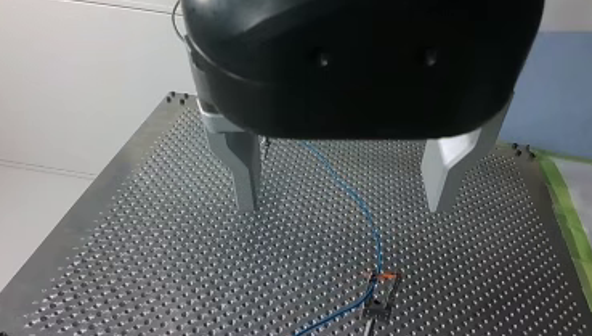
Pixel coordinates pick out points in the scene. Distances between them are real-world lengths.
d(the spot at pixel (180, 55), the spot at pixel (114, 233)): 99.4 cm.
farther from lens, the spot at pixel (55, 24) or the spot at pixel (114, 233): The spot at pixel (55, 24).
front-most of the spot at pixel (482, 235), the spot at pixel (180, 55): The spot at pixel (482, 235).
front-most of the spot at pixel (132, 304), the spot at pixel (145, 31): The spot at pixel (132, 304).
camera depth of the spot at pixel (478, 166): 98.3 cm.
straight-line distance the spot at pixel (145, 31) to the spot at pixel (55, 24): 29.9 cm.
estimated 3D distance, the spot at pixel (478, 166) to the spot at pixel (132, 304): 70.4 cm.
